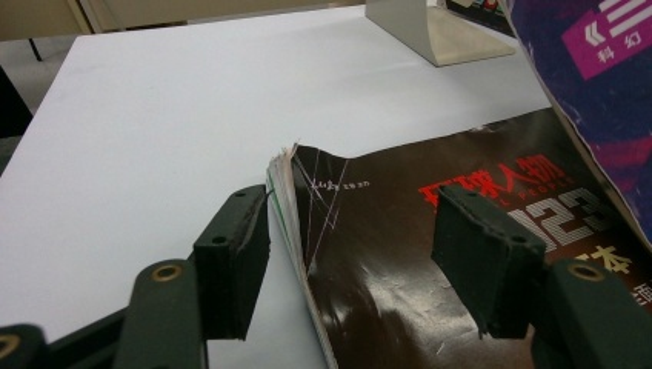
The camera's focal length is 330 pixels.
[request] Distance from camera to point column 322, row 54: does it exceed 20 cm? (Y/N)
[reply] Y
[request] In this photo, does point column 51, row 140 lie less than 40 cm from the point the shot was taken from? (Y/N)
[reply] Y
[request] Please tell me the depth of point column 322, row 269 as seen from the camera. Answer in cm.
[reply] 12.2
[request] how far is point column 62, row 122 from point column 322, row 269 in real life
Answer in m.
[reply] 0.209
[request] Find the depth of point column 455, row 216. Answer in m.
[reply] 0.087
